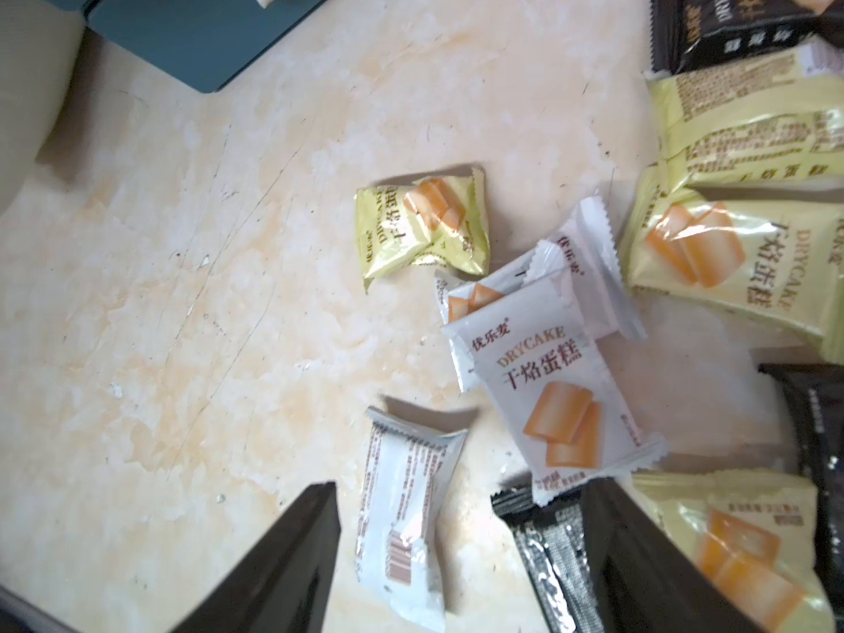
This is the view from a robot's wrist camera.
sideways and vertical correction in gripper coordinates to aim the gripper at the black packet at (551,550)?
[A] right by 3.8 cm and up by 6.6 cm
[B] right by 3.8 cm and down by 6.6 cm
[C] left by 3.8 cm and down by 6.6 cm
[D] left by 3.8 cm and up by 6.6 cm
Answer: B
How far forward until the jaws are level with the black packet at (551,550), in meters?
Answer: 0.033 m
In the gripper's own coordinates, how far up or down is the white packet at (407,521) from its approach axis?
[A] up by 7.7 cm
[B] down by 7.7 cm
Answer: B
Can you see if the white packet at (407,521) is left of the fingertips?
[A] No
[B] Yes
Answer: B
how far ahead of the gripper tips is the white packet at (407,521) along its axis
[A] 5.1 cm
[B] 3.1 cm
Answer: A
